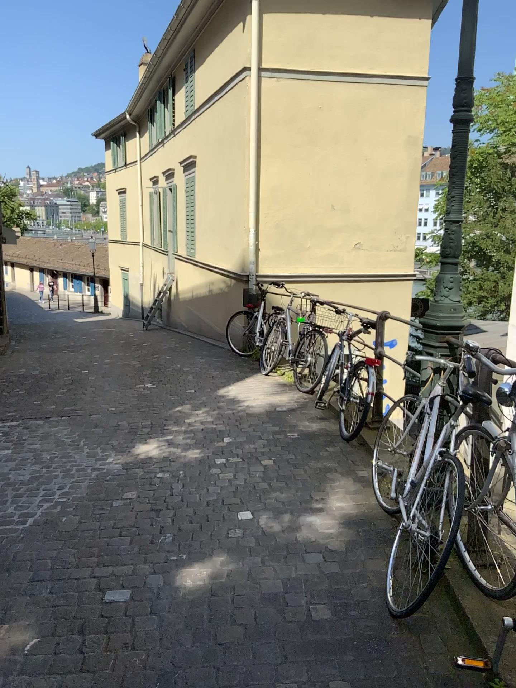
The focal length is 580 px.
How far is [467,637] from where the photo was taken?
2.14 metres

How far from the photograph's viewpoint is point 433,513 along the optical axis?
2361 millimetres

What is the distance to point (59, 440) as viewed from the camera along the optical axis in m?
4.67

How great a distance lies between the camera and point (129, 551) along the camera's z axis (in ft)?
9.30

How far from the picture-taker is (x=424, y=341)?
10.5 feet

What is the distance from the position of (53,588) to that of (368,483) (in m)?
1.98

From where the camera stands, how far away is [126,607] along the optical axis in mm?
2371

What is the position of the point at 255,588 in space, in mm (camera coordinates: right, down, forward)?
(-16, 1061, 2479)

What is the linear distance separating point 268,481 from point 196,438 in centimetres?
113

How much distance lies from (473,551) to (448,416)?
1.99ft

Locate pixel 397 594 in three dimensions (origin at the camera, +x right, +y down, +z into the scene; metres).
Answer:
(0.57, 1.03, 2.35)

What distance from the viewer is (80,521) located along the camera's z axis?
3.18 meters

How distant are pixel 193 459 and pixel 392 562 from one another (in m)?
2.00

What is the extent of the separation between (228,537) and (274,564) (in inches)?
14.1

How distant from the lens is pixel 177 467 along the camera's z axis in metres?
3.99

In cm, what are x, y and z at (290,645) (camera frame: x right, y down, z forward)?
(11, 111, 212)

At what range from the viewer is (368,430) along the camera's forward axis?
477cm
